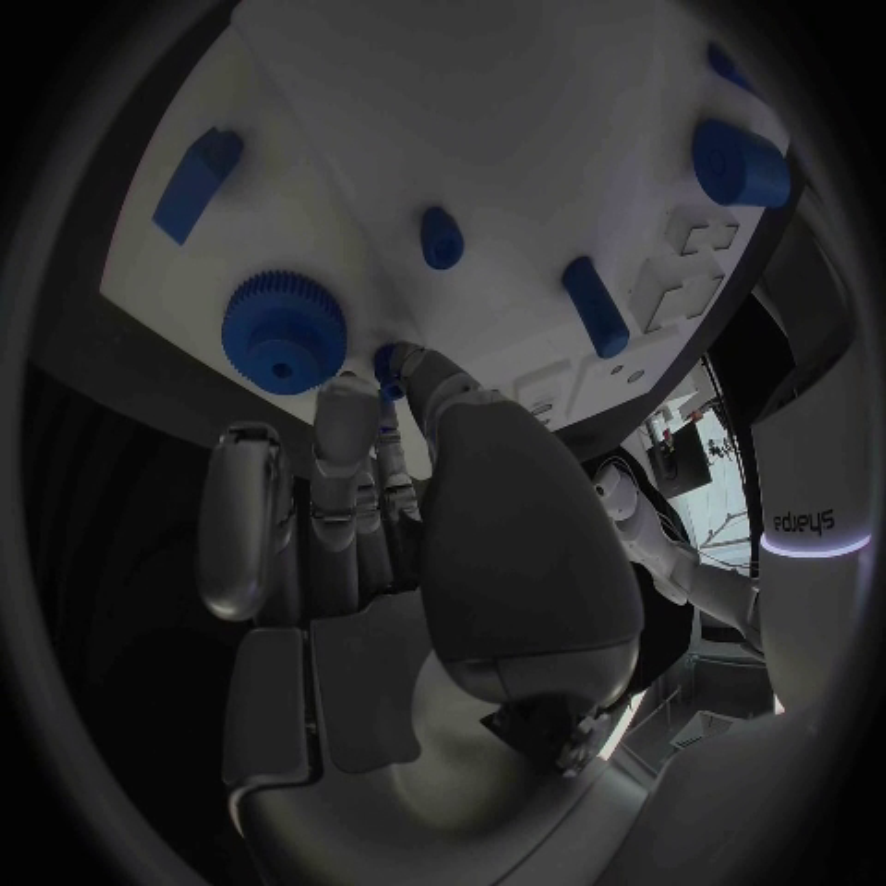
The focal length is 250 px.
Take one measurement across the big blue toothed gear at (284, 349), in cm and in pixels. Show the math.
True size ≈ 5.0 cm
Opposite edges: (284, 272), (284, 394)
Size in pixels = 394 - 272 = 122 px
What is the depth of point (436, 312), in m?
0.11
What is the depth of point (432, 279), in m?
0.09
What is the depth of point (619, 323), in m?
0.08
